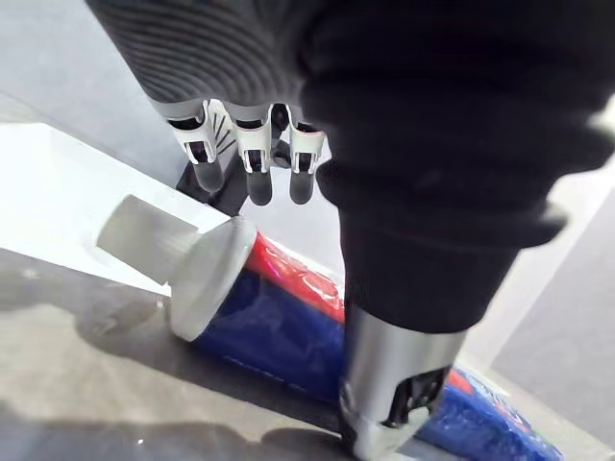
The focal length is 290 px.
Q1. Which of the surface at x=287, y=24 and the white cap at x=182, y=260 is at the front, depth-wise?
A1. the surface at x=287, y=24

Q2. Tell me the distance between the camera and the surface at x=383, y=322. No need to be exact. Don't use digits.
A2. six centimetres

Q3. Farther one, the surface at x=415, y=447 or the surface at x=200, y=97?
A3. the surface at x=415, y=447

